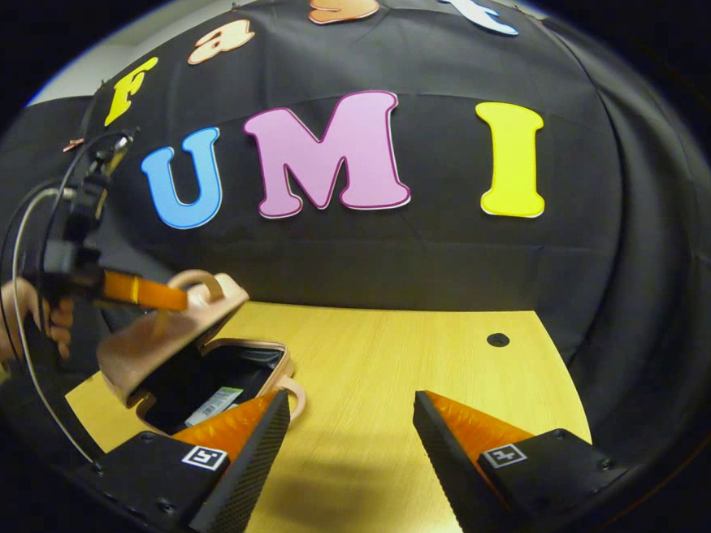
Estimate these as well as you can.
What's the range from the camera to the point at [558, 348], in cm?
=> 61.3 centimeters
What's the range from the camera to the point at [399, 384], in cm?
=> 43.9 centimeters
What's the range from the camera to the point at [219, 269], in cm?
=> 74.9 centimeters
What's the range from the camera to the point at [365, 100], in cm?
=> 46.2 centimeters
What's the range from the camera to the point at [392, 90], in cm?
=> 44.7 centimeters
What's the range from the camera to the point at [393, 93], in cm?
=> 44.8 centimeters
